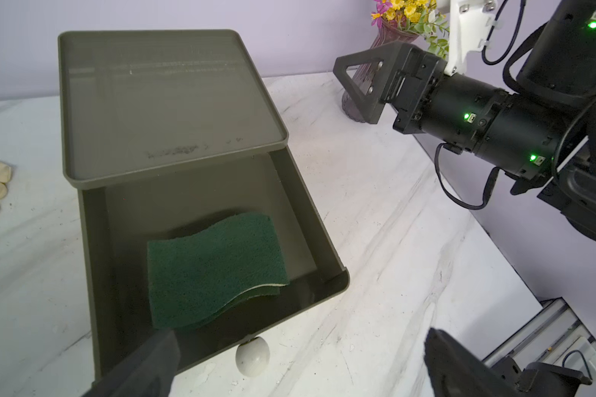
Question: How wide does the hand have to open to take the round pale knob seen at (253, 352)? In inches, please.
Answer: approximately 1.1 inches

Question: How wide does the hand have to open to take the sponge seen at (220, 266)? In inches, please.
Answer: approximately 2.6 inches

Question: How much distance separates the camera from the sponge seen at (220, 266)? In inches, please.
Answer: approximately 8.6 inches

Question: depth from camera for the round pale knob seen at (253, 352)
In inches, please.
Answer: approximately 8.2 inches

